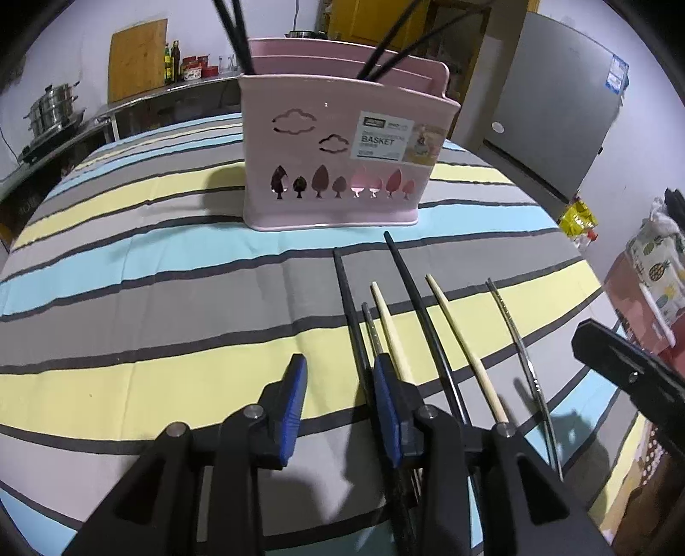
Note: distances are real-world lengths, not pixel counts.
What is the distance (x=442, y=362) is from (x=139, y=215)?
0.26 metres

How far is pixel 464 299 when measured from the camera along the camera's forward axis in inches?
6.57

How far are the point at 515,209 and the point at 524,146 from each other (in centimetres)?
90.8

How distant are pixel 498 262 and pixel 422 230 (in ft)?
0.24

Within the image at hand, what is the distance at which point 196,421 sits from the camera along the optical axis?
0.325 feet

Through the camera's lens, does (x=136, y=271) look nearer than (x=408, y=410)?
No

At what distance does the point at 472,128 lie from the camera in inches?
87.09

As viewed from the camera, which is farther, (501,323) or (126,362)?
(501,323)

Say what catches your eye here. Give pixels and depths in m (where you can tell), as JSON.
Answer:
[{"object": "pink utensil basket", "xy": [338, 163], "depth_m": 0.157}, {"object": "cutting board", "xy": [137, 56]}, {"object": "grey fridge", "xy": [557, 120]}]

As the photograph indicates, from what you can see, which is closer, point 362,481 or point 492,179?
point 362,481

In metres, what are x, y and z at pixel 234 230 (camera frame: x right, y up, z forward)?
(-0.074, 0.045, 0.174)

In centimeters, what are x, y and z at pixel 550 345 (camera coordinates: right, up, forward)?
(16.5, -4.0, 15.4)

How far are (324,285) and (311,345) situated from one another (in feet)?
0.13

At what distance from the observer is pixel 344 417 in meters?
0.11

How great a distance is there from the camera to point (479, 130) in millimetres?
2157

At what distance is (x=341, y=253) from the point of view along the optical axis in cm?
17.5

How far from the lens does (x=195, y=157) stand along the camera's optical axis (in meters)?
0.24

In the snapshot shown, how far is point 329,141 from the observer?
0.14 m
